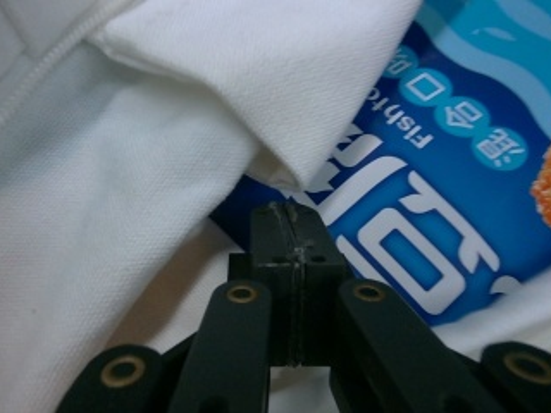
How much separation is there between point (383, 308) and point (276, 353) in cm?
2.7

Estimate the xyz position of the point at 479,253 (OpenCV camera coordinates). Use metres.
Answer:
(0.061, 0.014, 0.116)

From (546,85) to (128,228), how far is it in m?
0.14

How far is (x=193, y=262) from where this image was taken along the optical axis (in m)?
0.11

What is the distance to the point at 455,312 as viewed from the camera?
4.41 inches

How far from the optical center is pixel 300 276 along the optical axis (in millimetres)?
77

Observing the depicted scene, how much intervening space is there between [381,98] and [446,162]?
31mm

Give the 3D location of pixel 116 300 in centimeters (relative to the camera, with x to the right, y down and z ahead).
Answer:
(-4.0, 2.3, 9.0)

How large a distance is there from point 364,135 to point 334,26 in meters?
0.04

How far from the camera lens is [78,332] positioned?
0.293ft

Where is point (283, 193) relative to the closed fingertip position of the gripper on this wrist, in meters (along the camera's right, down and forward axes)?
(0.000, -0.012, 0.005)

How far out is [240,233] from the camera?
105mm

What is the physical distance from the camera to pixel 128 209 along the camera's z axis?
9.7 cm

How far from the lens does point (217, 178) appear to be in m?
0.10

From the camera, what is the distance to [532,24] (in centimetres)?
13.9

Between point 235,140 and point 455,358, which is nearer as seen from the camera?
point 455,358

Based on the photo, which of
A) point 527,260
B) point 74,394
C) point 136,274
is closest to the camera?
point 74,394

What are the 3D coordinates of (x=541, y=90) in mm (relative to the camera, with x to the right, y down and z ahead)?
(89, -39, 130)

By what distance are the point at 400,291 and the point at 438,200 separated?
0.03 metres

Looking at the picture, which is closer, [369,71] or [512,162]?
[369,71]

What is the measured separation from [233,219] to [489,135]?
88 mm

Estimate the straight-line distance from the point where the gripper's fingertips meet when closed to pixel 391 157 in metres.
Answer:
0.04

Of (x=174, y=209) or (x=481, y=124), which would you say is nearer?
(x=174, y=209)

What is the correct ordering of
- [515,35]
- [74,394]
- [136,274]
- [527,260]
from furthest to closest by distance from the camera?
[515,35]
[527,260]
[136,274]
[74,394]

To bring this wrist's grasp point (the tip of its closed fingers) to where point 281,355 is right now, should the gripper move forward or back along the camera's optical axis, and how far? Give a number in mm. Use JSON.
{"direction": "back", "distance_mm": 34}

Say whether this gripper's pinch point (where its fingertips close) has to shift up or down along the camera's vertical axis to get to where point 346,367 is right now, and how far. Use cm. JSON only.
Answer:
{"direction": "down", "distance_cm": 2.3}

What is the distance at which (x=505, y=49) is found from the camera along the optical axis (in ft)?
0.45
